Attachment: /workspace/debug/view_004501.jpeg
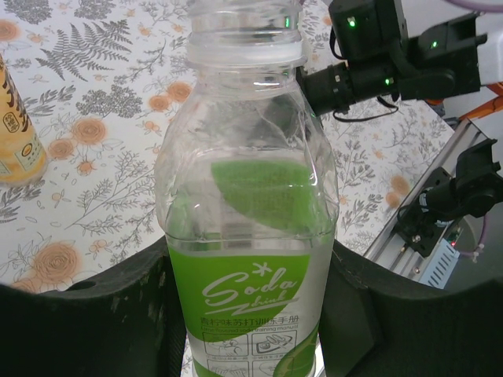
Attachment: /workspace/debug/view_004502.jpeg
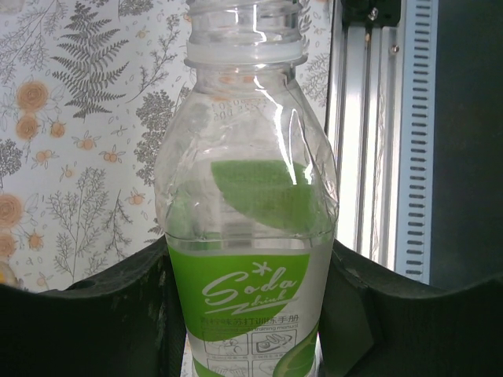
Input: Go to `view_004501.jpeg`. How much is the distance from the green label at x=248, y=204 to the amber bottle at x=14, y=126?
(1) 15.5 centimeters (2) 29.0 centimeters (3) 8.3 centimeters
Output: (2) 29.0 centimeters
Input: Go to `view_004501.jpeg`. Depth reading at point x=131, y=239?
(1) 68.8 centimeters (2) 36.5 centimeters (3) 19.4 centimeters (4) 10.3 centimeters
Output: (2) 36.5 centimeters
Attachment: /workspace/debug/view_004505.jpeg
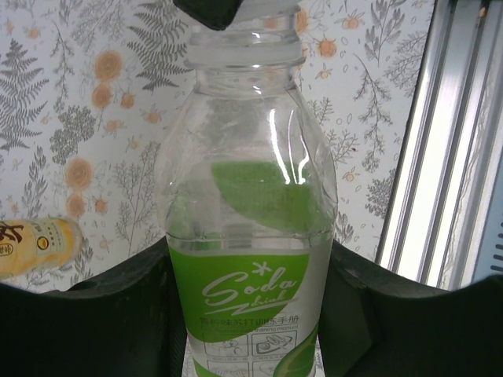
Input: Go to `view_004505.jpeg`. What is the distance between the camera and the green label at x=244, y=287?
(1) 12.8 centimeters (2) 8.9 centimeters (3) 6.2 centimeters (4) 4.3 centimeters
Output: (2) 8.9 centimeters
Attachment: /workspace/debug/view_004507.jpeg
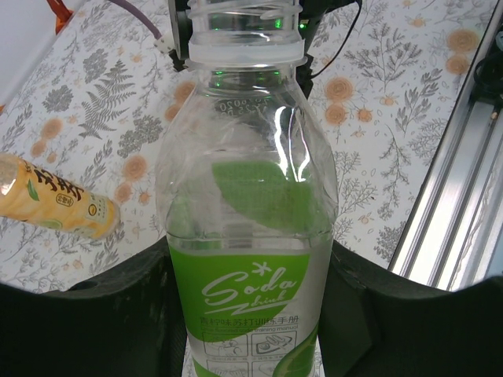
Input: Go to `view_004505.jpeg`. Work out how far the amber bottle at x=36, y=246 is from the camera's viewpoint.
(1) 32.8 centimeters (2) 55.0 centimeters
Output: (1) 32.8 centimeters
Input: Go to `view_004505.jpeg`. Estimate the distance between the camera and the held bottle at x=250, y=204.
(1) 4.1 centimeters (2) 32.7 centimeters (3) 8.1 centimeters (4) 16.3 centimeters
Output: (3) 8.1 centimeters
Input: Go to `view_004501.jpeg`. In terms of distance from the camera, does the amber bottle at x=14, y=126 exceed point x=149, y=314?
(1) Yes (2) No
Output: (1) Yes
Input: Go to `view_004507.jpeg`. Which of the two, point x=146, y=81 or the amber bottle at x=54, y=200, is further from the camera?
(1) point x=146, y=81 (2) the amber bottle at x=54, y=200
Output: (1) point x=146, y=81
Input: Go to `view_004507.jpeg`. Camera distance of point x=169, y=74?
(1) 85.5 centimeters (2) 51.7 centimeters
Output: (2) 51.7 centimeters
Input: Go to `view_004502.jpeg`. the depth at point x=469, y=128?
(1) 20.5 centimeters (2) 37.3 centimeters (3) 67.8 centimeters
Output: (2) 37.3 centimeters
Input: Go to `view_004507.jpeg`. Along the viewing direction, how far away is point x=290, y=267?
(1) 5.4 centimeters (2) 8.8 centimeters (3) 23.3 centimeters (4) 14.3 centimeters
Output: (2) 8.8 centimeters
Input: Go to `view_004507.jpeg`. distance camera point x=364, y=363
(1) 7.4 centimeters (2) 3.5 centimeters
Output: (1) 7.4 centimeters
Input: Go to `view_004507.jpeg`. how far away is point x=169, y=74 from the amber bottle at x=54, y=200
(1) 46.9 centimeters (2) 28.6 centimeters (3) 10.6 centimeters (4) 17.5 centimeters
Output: (2) 28.6 centimeters
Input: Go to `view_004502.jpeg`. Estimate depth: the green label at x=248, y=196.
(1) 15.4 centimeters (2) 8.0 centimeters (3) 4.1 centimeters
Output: (2) 8.0 centimeters
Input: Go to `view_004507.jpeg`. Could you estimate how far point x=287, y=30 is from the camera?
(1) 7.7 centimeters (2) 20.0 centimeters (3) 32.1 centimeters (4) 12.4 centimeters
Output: (1) 7.7 centimeters
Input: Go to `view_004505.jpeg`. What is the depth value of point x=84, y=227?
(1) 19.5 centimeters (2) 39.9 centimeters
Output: (2) 39.9 centimeters
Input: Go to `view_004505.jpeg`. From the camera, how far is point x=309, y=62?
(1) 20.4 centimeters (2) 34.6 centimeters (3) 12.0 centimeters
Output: (2) 34.6 centimeters
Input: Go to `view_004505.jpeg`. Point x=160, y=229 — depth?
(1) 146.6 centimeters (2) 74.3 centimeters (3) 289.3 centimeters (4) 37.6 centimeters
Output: (4) 37.6 centimeters
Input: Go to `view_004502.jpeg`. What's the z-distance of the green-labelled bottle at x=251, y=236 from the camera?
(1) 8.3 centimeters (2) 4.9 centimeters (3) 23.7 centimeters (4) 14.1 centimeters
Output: (1) 8.3 centimeters
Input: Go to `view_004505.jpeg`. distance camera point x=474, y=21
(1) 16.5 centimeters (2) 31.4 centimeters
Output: (2) 31.4 centimeters
